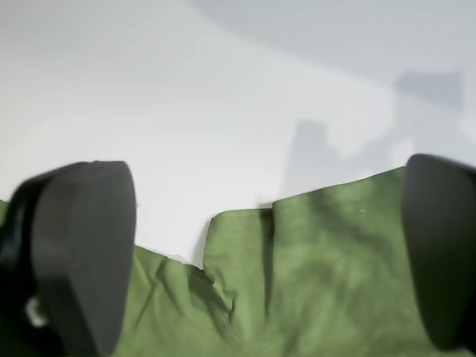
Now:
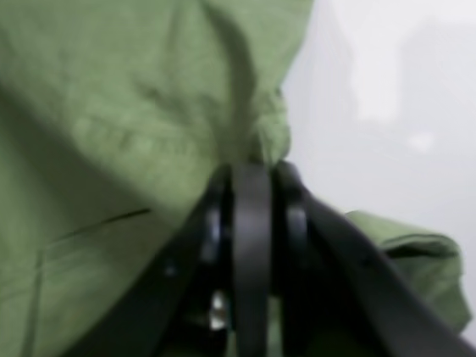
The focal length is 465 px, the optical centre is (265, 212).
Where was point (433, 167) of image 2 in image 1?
out of view
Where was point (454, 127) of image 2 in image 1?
out of view
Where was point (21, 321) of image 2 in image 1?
out of view
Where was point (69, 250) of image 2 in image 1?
out of view
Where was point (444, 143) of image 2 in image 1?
out of view
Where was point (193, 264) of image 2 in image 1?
on the gripper
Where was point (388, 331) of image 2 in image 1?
on the gripper
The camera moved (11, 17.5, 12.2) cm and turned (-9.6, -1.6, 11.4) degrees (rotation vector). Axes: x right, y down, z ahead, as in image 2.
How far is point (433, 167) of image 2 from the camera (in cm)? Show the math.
Same point in image 1: out of view, so can't triangulate
Depth by eye: about 21.0 cm
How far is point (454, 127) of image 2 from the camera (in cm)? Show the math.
Same point in image 1: out of view, so can't triangulate
Depth by eye: about 21.0 cm
